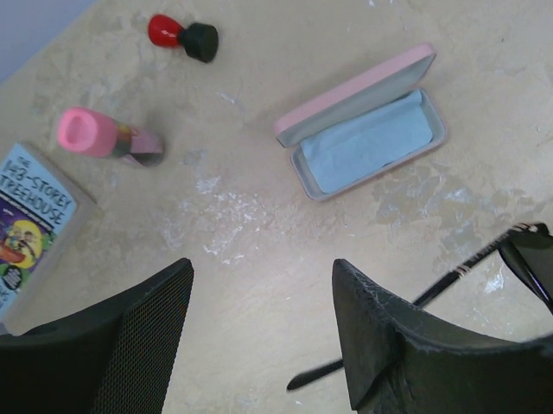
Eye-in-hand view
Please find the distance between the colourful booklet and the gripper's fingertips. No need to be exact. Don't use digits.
Thirty-nine centimetres.
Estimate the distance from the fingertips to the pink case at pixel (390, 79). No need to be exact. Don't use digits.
Twenty-four centimetres.
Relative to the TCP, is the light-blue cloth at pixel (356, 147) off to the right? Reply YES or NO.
YES.
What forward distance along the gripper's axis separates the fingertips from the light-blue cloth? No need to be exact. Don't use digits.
Twenty-two centimetres.
